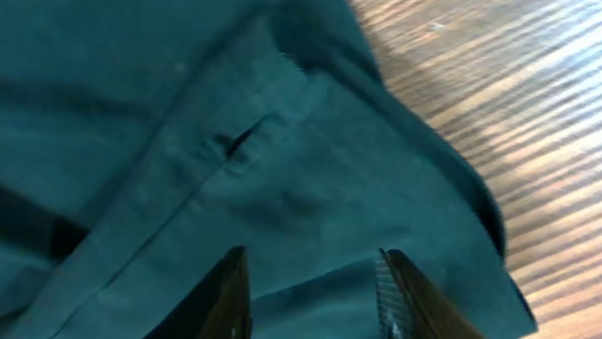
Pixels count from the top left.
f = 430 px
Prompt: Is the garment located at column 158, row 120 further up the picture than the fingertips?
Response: Yes.

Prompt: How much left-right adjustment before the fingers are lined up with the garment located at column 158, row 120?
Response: 6.2 centimetres left, roughly.

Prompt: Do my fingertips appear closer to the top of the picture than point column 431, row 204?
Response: No.

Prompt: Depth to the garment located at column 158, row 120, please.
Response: The garment located at column 158, row 120 sits about 15.9 centimetres away.

